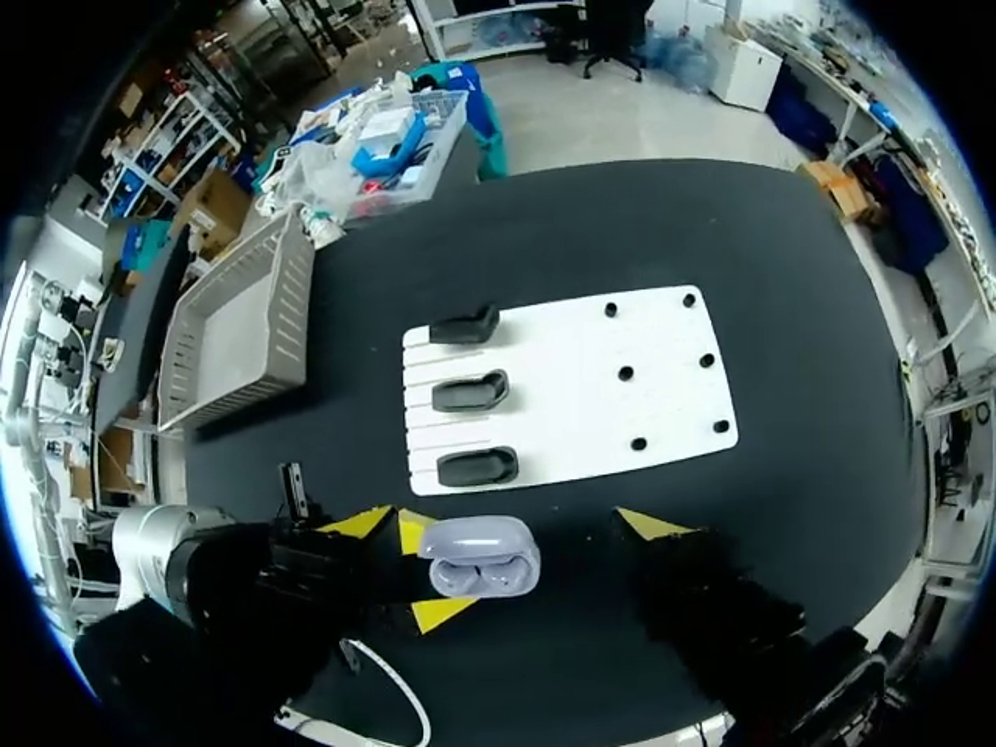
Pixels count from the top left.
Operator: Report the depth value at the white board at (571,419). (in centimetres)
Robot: 27.3 centimetres
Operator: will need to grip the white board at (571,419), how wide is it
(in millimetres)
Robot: 158 millimetres
